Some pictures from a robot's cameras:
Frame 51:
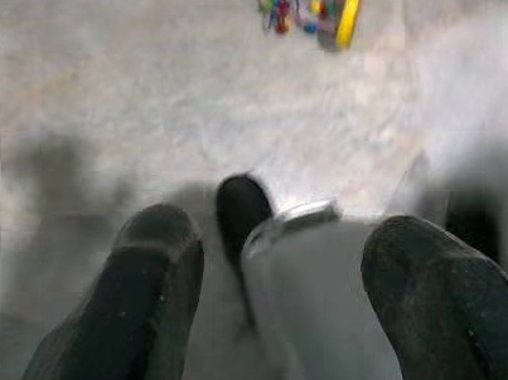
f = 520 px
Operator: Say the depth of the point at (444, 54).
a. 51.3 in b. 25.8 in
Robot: b
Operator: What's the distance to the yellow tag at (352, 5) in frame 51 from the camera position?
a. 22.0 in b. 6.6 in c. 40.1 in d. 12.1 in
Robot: a
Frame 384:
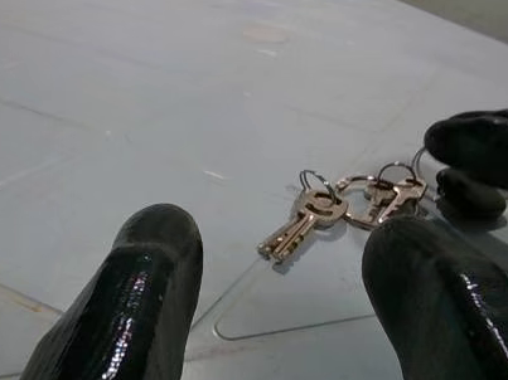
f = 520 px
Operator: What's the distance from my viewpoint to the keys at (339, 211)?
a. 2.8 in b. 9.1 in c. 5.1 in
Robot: b
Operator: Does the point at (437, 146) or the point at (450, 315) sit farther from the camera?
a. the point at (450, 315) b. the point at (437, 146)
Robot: b
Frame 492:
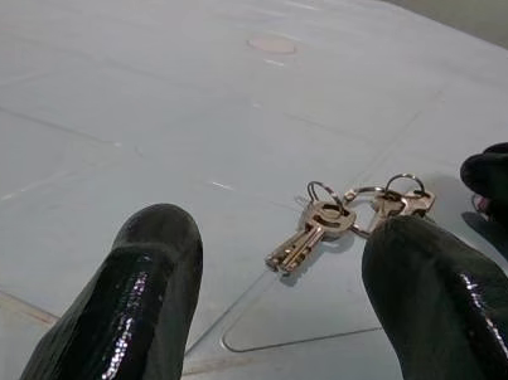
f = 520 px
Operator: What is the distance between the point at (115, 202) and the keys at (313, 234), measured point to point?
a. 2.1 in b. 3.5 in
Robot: b
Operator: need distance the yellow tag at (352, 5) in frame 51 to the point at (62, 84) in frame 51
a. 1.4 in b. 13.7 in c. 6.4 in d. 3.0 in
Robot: b
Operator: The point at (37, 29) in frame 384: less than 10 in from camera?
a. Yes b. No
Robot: b
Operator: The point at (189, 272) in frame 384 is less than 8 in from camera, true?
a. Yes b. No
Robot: a
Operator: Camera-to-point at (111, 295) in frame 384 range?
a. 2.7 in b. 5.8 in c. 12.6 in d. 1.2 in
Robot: a
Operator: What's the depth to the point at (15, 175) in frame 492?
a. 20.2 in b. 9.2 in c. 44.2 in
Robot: b
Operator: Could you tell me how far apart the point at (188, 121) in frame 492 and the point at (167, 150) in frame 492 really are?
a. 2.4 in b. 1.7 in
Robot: b
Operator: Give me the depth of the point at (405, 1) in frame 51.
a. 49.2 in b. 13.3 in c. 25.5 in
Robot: c
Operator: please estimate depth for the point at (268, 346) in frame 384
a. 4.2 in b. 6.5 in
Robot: b
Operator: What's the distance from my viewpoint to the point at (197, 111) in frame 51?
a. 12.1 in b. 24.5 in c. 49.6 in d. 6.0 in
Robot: b
